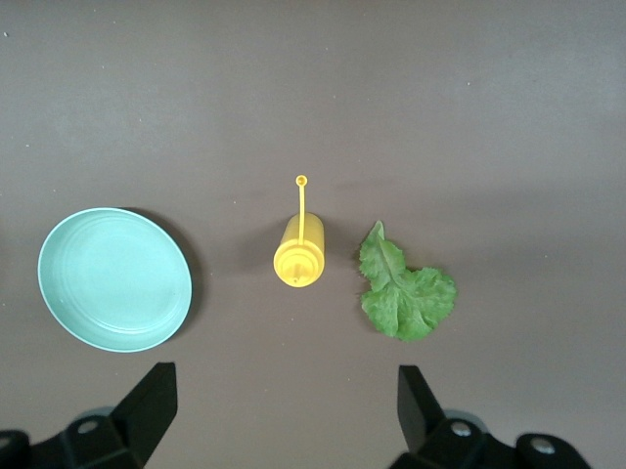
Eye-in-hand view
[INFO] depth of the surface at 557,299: 50.5 cm
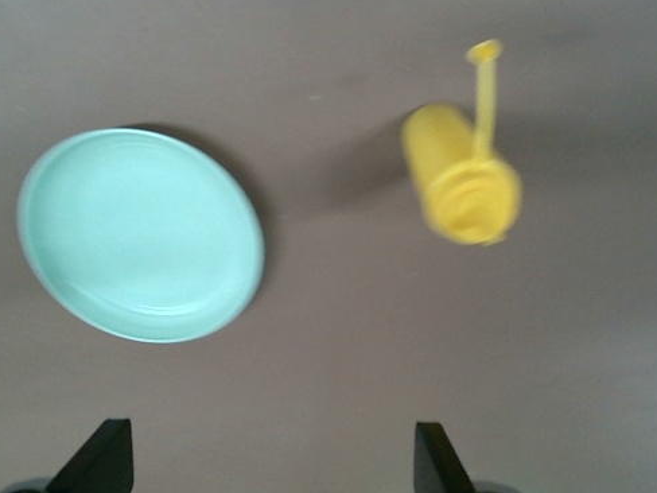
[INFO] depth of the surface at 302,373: 51.9 cm
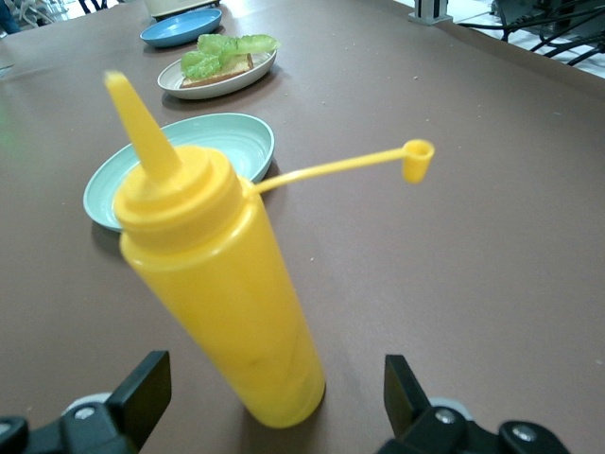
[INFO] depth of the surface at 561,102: 36.7 cm
